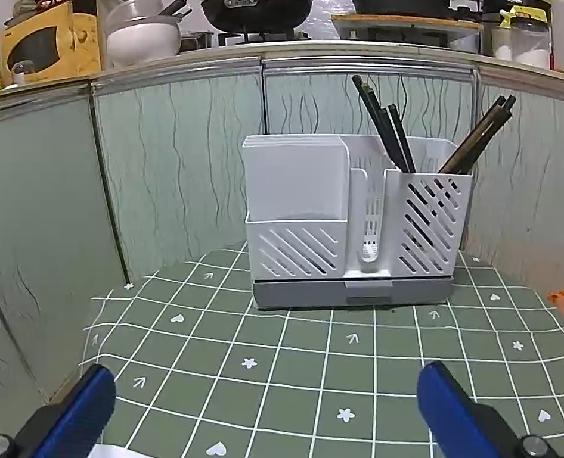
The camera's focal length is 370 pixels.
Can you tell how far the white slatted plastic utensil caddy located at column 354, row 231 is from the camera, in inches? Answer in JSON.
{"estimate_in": 15.1}
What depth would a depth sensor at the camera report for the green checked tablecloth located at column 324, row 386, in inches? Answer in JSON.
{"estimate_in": 12.1}
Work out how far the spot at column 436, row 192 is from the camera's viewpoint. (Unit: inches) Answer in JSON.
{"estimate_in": 14.0}
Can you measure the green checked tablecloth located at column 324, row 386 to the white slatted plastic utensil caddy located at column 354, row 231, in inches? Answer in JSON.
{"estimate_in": 6.4}
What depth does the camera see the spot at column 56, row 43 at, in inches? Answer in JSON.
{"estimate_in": 35.9}
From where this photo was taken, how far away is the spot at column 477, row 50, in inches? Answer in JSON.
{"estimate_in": 40.8}
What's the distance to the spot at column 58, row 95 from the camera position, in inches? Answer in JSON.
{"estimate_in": 27.7}
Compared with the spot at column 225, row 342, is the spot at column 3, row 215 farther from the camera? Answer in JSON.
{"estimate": true}
